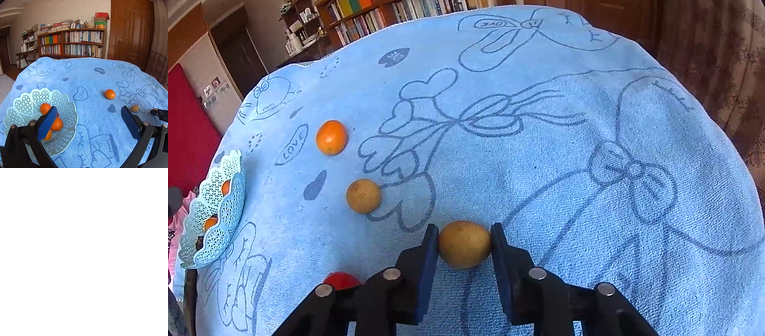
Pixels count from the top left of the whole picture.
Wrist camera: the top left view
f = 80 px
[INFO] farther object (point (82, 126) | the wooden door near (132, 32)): The wooden door near (132, 32)
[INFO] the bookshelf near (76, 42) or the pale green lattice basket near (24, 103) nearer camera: The pale green lattice basket
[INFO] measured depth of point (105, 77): 41 centimetres
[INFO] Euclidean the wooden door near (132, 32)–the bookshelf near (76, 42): 106 centimetres
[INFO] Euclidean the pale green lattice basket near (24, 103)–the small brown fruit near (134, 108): 37 centimetres
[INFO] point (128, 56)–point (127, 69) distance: 100 centimetres
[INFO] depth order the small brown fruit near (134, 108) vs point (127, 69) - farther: Point (127, 69)
